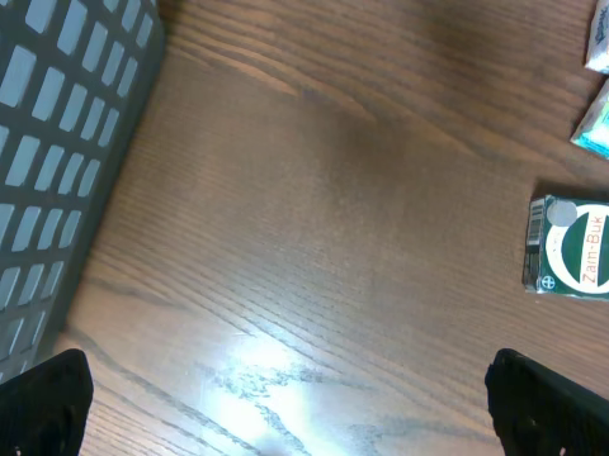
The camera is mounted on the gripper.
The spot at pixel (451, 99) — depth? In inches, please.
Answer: 11.9 in.
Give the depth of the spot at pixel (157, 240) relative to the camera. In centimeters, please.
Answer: I'd estimate 31.4 cm.
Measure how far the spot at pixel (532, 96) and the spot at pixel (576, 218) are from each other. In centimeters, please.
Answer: The distance is about 9.3 cm.
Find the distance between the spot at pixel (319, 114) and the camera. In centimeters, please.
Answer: The depth is 30.9 cm.
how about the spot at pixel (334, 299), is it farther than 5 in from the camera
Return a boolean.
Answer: True
